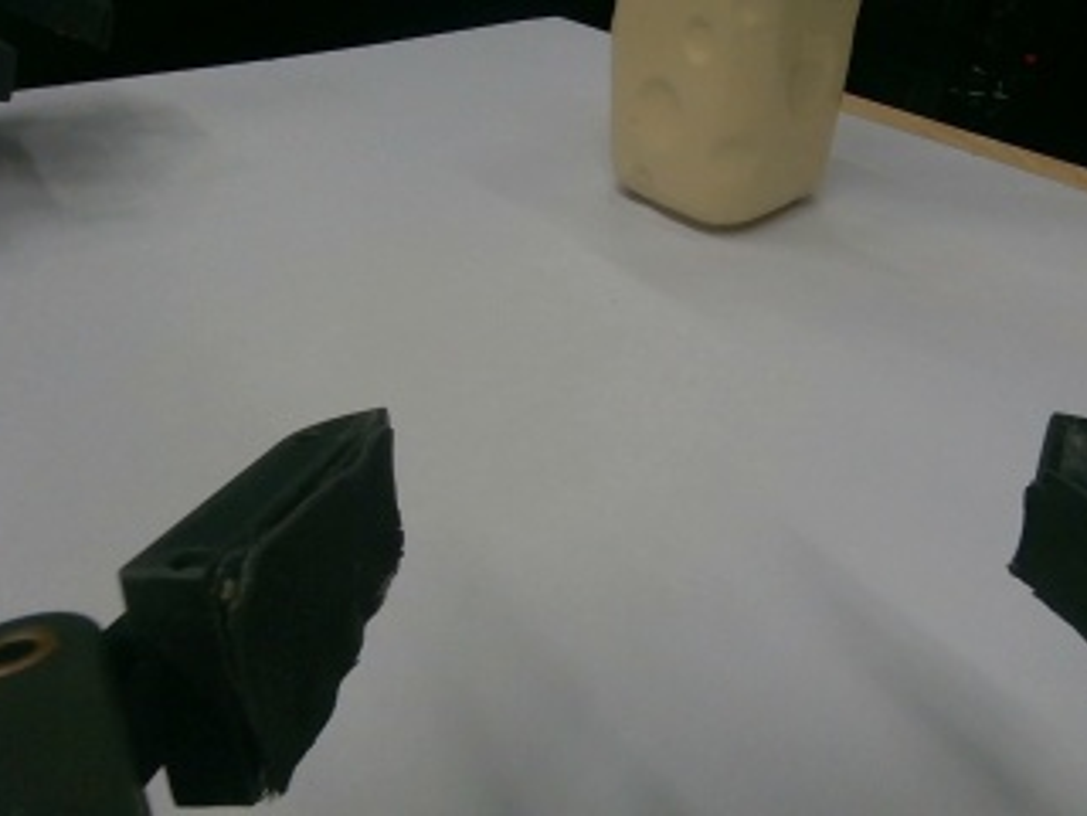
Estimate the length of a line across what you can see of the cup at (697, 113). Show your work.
Real span ≈ 9.8 cm
Edge pixels: (613, 113), (837, 113)
Span in pixels = 837 - 613 = 224 px
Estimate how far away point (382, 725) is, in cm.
15.1
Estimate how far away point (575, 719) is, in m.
0.153
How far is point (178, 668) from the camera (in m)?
0.060
